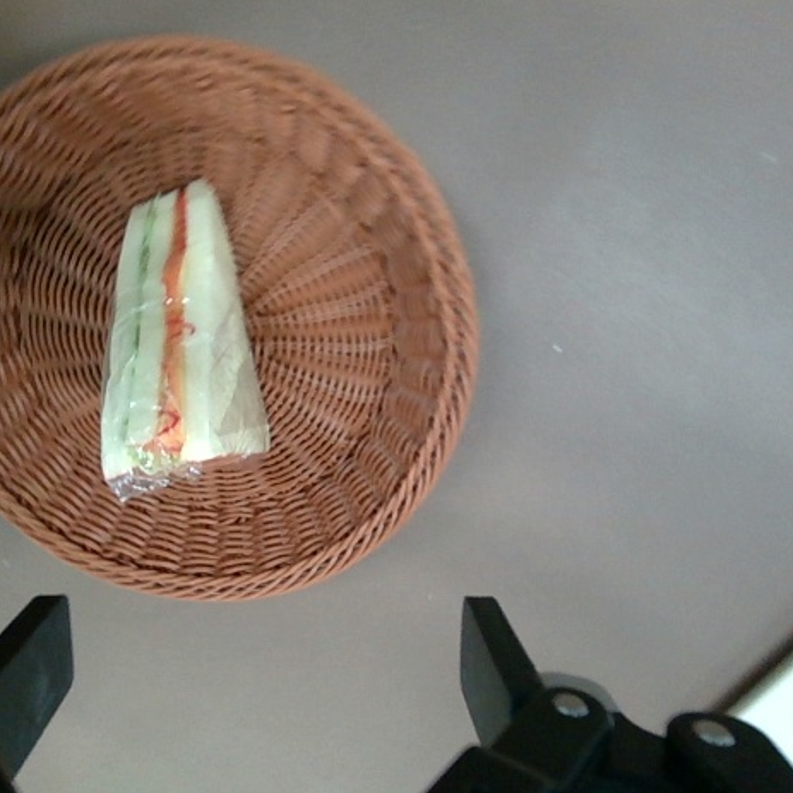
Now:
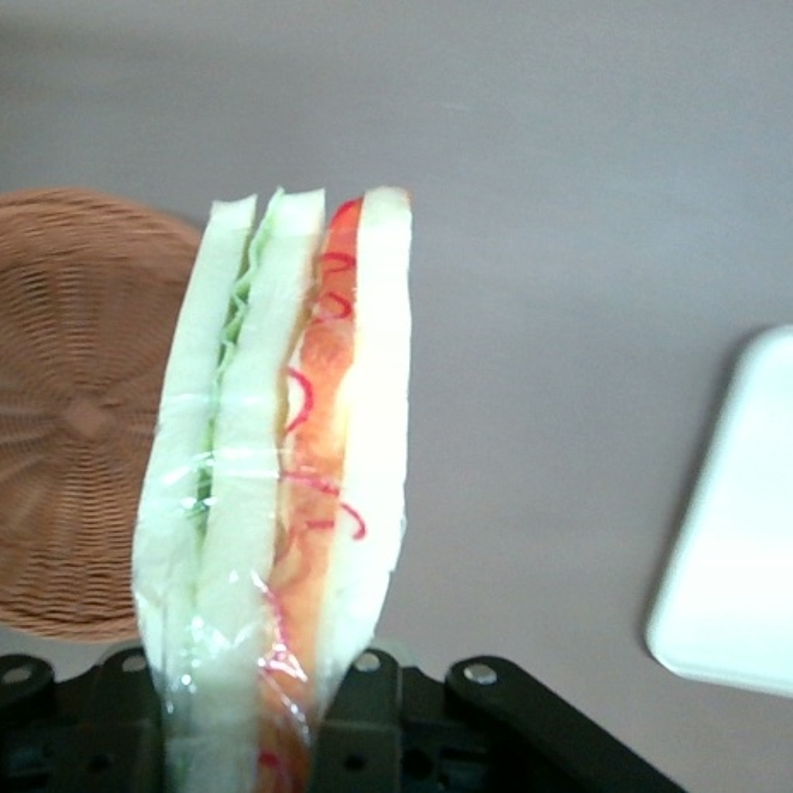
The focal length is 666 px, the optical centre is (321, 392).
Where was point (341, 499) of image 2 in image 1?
moved
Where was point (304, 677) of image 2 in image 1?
moved
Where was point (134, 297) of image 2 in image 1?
[311, 222]
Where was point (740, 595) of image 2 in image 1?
hidden
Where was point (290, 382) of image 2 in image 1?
moved
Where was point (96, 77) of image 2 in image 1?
out of view
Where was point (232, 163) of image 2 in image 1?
[487, 113]
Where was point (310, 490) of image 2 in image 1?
moved
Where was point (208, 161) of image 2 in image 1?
[461, 99]
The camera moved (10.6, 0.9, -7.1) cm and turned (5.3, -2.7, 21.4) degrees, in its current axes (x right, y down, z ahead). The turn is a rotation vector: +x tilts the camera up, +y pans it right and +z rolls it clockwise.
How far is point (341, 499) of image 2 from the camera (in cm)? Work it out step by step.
In image 1: it moved, so can't triangulate
Depth ≈ 12.0 cm
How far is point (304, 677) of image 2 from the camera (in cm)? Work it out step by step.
In image 1: it moved, so can't triangulate
Depth ≈ 10.7 cm
